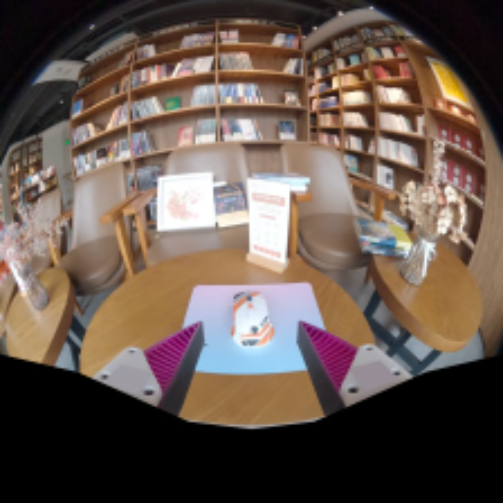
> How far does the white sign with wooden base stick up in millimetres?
197
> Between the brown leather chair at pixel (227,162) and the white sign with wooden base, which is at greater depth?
brown leather chair
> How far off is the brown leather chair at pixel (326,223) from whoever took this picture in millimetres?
951
